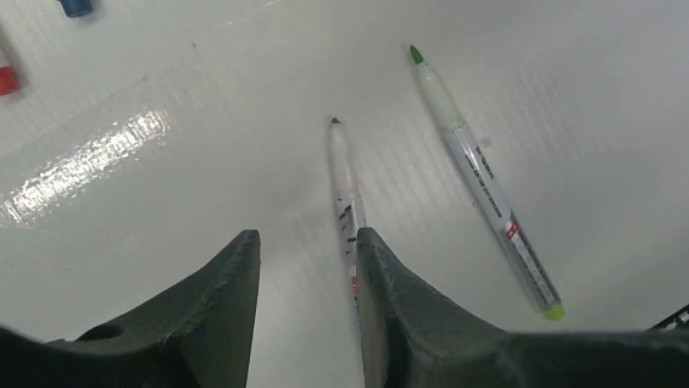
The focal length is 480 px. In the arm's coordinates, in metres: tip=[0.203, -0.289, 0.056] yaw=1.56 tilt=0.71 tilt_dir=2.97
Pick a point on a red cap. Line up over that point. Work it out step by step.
Red cap: pixel (1, 83)
Going straight down, the gripper lands at: (297, 207)
Gap right in the picture ≈ -0.100 m
Gap up in the picture ≈ 0.048 m
Picture right, in the arm's axes = (cos(yaw), sin(yaw)) = (cos(1.56), sin(1.56)) = (0.011, 1.000)
Picture up, in the arm's axes = (-sin(yaw), cos(yaw)) = (-1.000, 0.011)
Move = gap right · picture right + gap up · picture up = -0.100 · (0.011, 1.000) + 0.048 · (-1.000, 0.011) = (-0.049, -0.099) m
Target = tip + move = (0.203, -0.289) + (-0.049, -0.099) = (0.154, -0.388) m
Distance to move = √((-0.049)² + (-0.099)²) = 0.110 m
Already lined up (within 0.02 m)? 0.110 ≥ 0.02, so no
